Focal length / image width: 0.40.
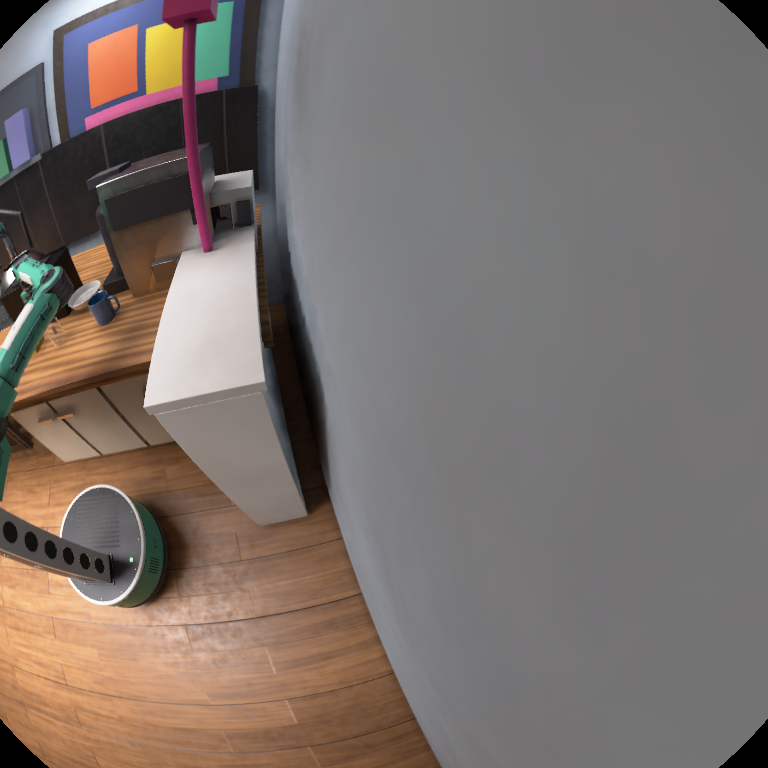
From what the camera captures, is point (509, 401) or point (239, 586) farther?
point (239, 586)

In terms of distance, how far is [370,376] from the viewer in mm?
303

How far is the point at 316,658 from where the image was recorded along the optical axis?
36.31 inches

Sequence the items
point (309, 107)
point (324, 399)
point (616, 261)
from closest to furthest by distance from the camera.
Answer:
point (616, 261), point (309, 107), point (324, 399)

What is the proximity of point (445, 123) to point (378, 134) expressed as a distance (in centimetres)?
9.1

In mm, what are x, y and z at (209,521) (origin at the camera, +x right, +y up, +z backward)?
(-851, -670, -1227)

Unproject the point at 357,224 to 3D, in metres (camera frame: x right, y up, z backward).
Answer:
(-0.024, 0.143, -0.249)

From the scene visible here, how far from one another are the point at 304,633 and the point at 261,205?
231.5cm

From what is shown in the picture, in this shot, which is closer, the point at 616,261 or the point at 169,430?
the point at 616,261

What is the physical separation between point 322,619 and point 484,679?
1224mm

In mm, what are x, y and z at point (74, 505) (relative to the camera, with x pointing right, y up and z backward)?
(-1482, -582, -846)

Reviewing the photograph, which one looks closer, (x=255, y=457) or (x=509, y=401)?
(x=509, y=401)

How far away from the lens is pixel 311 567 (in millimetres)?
1190

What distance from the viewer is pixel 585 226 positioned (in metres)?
0.07

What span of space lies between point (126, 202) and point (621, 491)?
114.3 cm

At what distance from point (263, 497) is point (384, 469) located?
850 millimetres

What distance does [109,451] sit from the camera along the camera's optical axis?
120.1 centimetres

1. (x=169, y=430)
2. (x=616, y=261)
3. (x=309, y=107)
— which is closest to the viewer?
(x=616, y=261)

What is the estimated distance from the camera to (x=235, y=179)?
90.7 centimetres

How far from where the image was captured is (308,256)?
56.8 centimetres

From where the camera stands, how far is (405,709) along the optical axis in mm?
794

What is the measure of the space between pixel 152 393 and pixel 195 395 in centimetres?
10.4

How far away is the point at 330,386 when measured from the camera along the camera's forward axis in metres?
0.58
